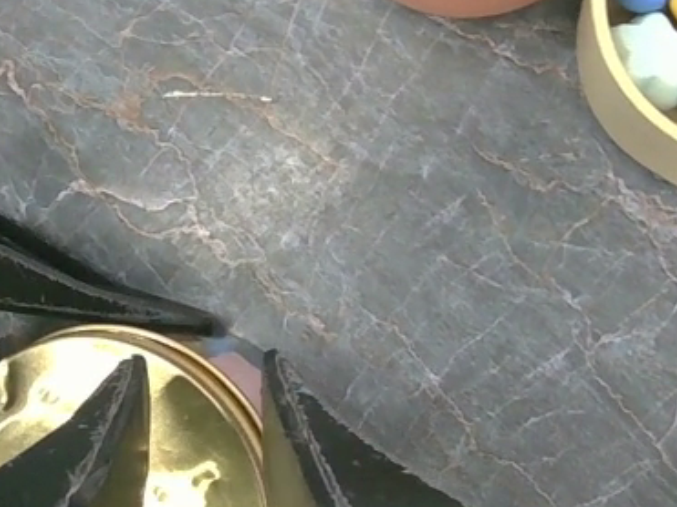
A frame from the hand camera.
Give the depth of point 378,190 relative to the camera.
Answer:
~22.2 cm
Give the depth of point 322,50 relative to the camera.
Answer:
~22.8 cm
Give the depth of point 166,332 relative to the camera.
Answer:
~20.8 cm
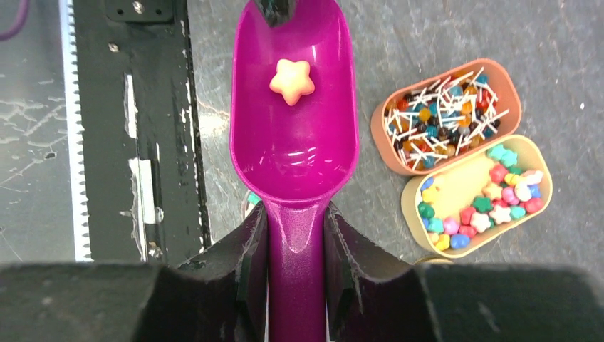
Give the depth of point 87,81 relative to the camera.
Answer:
~33.0 cm
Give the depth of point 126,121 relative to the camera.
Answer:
~33.2 cm
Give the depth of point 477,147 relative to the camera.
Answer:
~37.2 cm
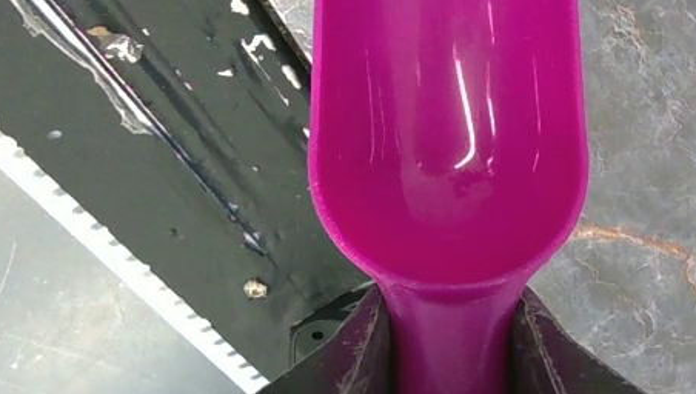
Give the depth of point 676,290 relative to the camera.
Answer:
~34.3 cm
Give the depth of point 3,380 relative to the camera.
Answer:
~37.6 cm
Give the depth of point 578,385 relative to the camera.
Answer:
~8.5 cm
